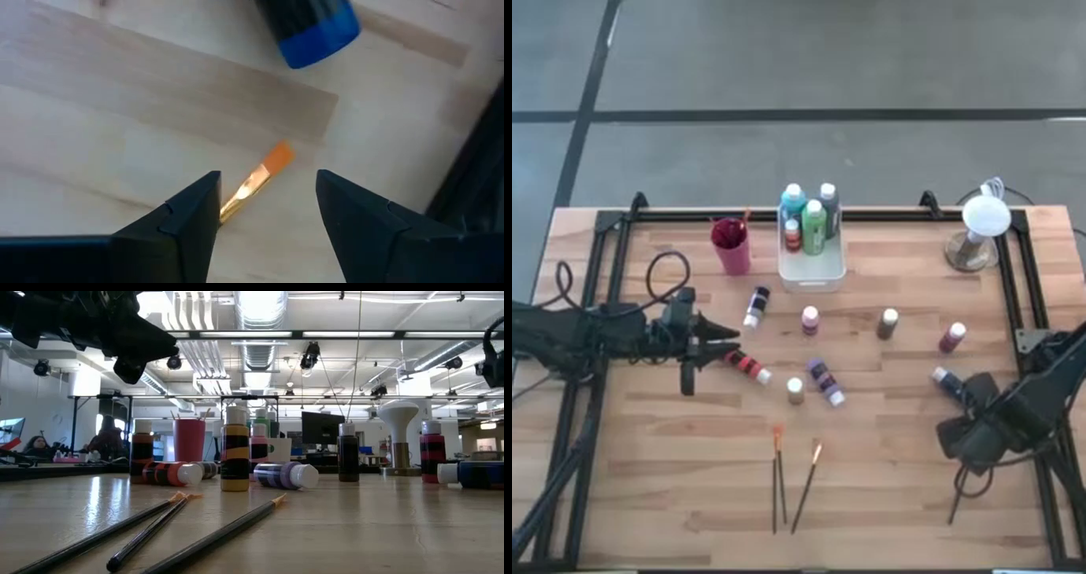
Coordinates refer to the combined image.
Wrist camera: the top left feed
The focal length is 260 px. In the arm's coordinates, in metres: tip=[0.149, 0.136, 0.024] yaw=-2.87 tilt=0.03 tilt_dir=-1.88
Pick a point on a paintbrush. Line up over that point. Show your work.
Paintbrush: at (253, 182)
Spot straight below the gripper: (268, 150)
Gap right in the image ≈ -0.008 m
Gap up in the image ≈ -0.020 m
Image right, in the arm's axes = (cos(yaw), sin(yaw)) = (cos(-2.87), sin(-2.87)) = (-0.963, -0.268)
Image up, in the arm's axes = (-sin(yaw), cos(yaw)) = (0.268, -0.963)
Move = gap right × image right + gap up × image up = -0.008 × (-0.963, -0.268) + (-0.020) × (0.268, -0.963) = (0.002, 0.021) m
New position = tip + move = (0.149, 0.136) + (0.002, 0.021) = (0.151, 0.157) m
Length of the move = √(0.002² + 0.021²) = 0.021 m
Already lined up (within 0.02 m)? 0.021 ≥ 0.02, so no
